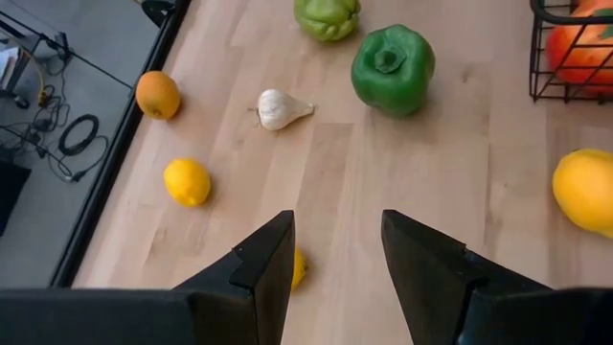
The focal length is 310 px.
Can you tell me if the matt yellow lemon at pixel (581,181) is right or left of the glossy green pepper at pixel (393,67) in this shot? right
Which way sideways should the tomato at pixel (586,57) move so that it sits halfway across the photo horizontally? left
With the matt yellow lemon as the fixed target, is the glossy green pepper moved down or up in the image? down
The tomato at pixel (586,57) doesn't move. Which direction in the frame, up or down, does the matt yellow lemon have to travel to reach it? up
Does the glossy green pepper measure wider than 4.8 inches? no
